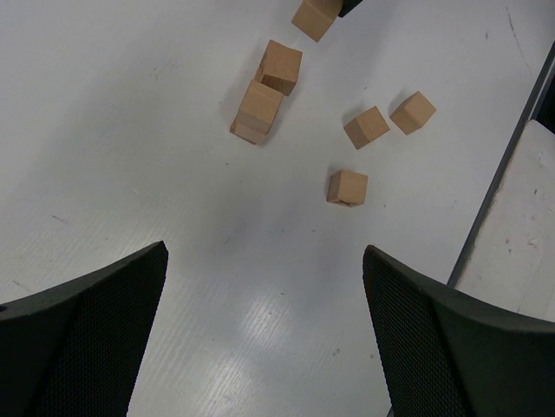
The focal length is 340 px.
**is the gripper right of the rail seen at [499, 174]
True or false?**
false

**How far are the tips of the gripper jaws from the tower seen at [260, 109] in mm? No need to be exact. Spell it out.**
one hundred sixty-five millimetres

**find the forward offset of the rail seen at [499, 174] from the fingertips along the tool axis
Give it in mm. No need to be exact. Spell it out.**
two hundred twenty-three millimetres

